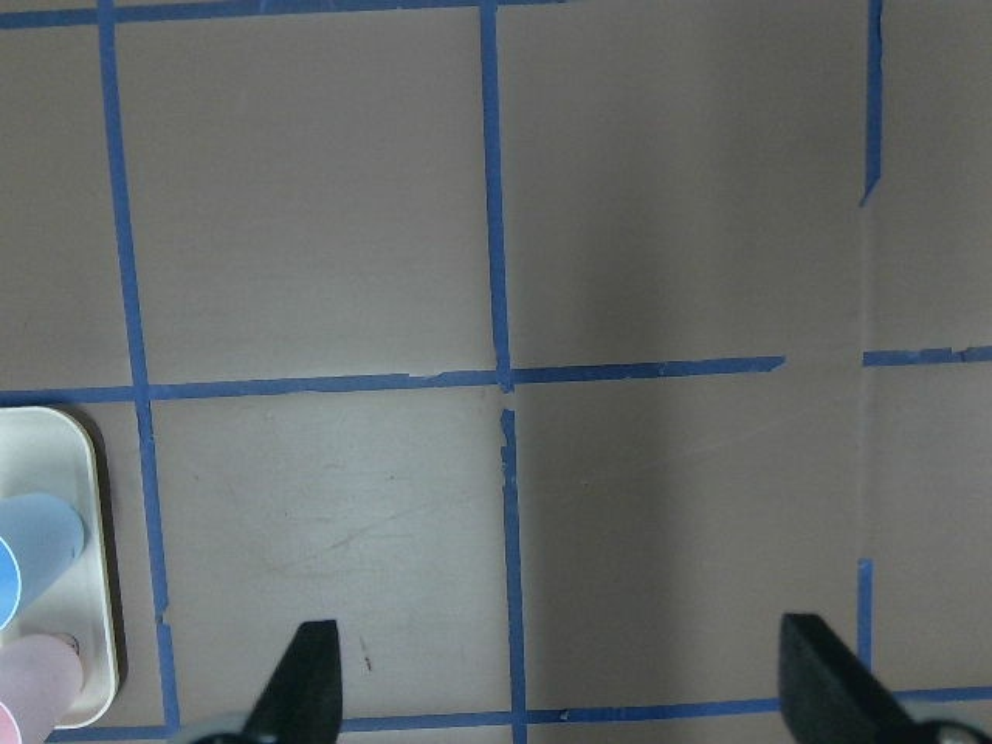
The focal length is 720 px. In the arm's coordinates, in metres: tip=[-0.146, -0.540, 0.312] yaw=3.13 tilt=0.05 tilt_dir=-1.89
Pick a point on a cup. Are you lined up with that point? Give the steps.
Cup: pixel (42, 535)
Where the gripper would land: (515, 430)
Error right in the image ~ -0.287 m
Error up in the image ~ -0.050 m
Image right, in the arm's axes = (cos(yaw), sin(yaw)) = (cos(3.13), sin(3.13)) = (-1.000, 0.012)
Image up, in the arm's axes = (-sin(yaw), cos(yaw)) = (-0.012, -1.000)
Move = error right * image right + error up * image up = -0.287 * (-1.000, 0.012) + (-0.050) * (-0.012, -1.000) = (0.288, 0.047) m
Goal = tip + move = (-0.146, -0.540) + (0.288, 0.047) = (0.142, -0.493) m
Distance to move = sqrt(0.288**2 + 0.047**2) = 0.292 m
Lined up (within 0.02 m)? 0.292 >= 0.02, so no
